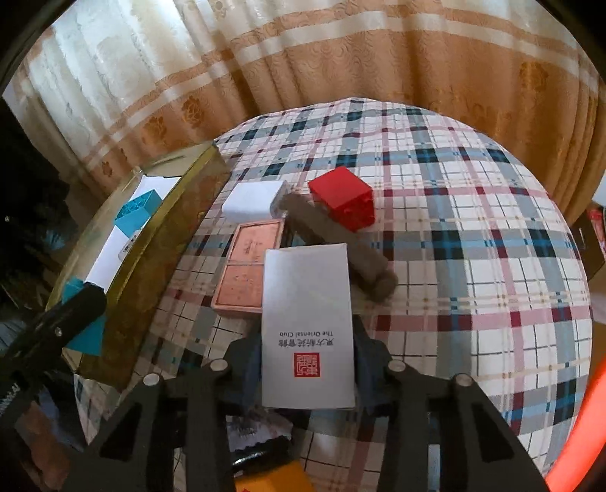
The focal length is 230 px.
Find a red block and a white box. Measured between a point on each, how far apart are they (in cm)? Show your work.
Red block: pixel (339, 190), depth ~ 14.8 cm
White box: pixel (306, 281), depth ~ 10.6 cm
Difference across the image ~ 6.0 cm
Depth difference = 14.8 - 10.6 = 4.2 cm
Total distance = sqrt(difference across the image**2 + depth difference**2) = sqrt(6.0**2 + 4.2**2) = 7.3 cm
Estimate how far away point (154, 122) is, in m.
0.468
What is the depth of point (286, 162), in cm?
24.8
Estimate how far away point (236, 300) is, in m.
0.141
